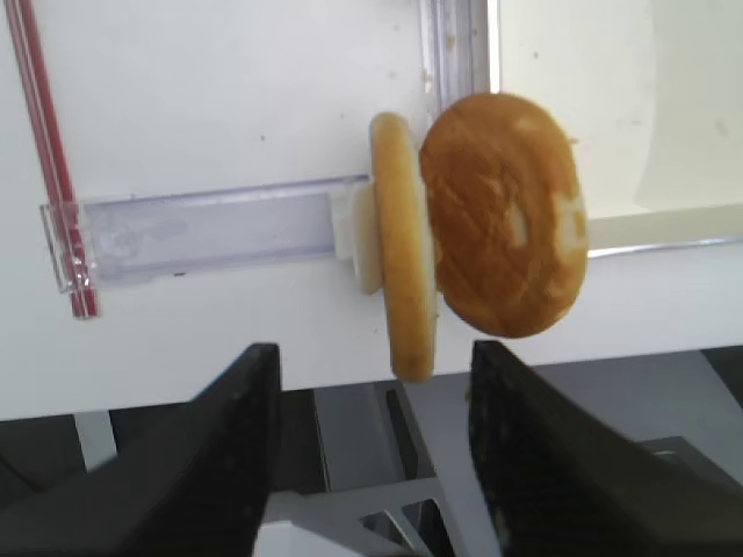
the tray at (649, 139) lateral displacement from the gripper axis (cm) = right 12.3
Own-frame vertical TCP shift toward the tray at (649, 139) = up
TCP to the tray at (649, 139) along tool axis (cm) = 15.1
